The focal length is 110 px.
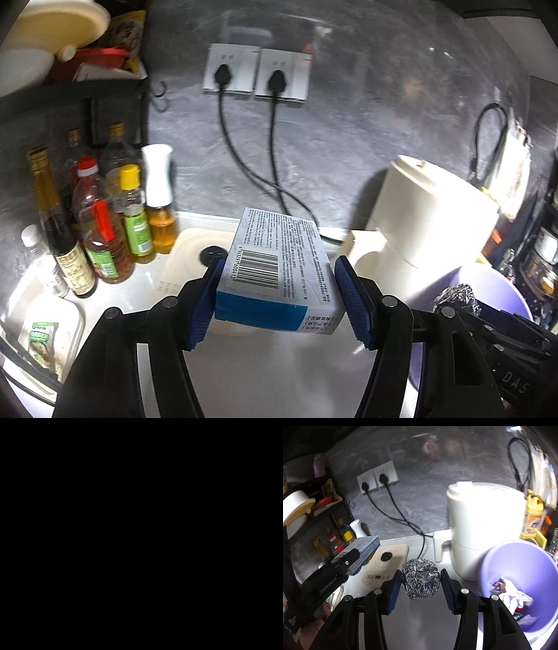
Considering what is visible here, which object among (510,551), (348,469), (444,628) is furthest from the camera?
(348,469)

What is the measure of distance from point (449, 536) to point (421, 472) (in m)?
0.246

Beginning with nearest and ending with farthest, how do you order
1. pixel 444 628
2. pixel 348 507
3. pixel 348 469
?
pixel 444 628
pixel 348 469
pixel 348 507

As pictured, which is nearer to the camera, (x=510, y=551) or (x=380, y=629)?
(x=380, y=629)

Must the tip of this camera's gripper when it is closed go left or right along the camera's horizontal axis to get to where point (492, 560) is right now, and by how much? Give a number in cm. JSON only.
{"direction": "right", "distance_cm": 12.3}

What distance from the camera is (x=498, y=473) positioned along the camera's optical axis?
0.259 m

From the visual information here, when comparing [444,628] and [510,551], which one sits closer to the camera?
[510,551]

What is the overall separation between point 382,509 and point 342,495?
0.788 feet

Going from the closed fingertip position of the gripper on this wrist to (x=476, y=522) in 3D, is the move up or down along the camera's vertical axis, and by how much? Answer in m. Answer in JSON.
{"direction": "up", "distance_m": 0.078}

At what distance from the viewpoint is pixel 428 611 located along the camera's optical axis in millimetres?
251

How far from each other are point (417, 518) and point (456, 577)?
277 mm

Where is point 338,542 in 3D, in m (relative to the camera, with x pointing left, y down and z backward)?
(0.353, -0.008, -0.359)

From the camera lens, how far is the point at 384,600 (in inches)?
2.63

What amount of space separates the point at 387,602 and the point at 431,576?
5.4cm

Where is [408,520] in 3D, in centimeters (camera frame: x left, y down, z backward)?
(5.3, -10.0, -44.1)

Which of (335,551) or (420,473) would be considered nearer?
(420,473)

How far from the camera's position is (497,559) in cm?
16.6

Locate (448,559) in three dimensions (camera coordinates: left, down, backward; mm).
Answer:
(-109, 57, -395)

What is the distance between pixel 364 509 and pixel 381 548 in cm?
21.1

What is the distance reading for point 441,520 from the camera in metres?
0.426

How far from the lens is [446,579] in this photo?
9.2 cm

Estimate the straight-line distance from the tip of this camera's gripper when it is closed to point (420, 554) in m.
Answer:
0.307

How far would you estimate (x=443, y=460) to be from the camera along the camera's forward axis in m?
0.278

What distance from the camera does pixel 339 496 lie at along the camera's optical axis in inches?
13.83

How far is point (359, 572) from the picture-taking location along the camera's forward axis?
44.5 cm

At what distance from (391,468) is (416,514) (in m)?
0.210

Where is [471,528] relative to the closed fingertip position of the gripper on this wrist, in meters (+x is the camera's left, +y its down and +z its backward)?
(-0.100, -0.068, -0.062)
